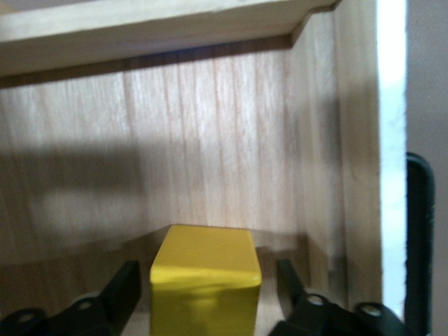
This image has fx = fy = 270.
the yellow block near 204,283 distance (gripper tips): 5 cm
